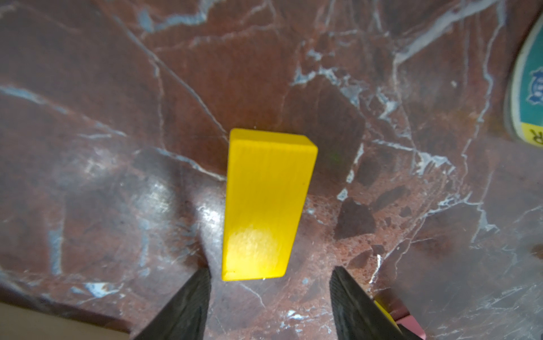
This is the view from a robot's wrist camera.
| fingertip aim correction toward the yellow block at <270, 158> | 0.0 centimeters to the left and 6.3 centimeters up |
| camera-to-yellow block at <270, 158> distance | 6.1 centimeters |
